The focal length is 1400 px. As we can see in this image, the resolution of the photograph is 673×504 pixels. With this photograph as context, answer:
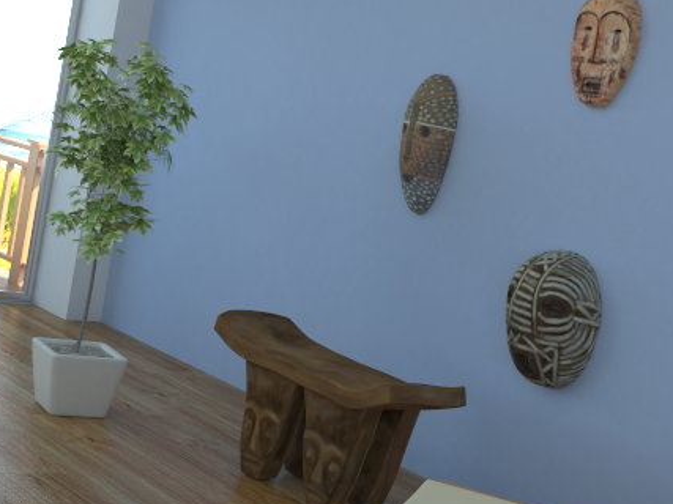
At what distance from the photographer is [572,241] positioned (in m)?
4.75

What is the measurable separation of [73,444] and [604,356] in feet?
5.92

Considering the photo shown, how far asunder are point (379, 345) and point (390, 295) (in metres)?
0.20

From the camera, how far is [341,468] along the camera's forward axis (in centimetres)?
446

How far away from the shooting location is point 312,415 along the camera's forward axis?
4595mm

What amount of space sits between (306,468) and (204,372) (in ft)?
6.16

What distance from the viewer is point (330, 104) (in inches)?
230

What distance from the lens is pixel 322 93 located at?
19.3ft

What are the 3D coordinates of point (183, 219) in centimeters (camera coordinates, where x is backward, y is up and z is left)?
(-665, 15, 73)

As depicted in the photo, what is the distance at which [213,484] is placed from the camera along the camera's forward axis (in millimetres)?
4656

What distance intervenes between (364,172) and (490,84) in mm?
752

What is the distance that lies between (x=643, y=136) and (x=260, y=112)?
7.08ft

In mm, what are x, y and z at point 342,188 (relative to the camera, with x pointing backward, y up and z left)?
(-5728, 263, -25)

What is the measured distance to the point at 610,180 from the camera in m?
4.64

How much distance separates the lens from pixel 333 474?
4.49m

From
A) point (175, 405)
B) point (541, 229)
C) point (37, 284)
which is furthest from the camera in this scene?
point (37, 284)

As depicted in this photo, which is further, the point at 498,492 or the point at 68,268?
the point at 68,268

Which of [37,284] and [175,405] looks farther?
[37,284]

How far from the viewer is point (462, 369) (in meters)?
5.12

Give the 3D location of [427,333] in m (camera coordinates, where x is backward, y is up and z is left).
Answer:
(-5.28, -0.30, -0.34)

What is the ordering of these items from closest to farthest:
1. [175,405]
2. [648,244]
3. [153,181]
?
[648,244] → [175,405] → [153,181]

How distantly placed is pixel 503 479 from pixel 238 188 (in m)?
2.02

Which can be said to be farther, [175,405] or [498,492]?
[175,405]
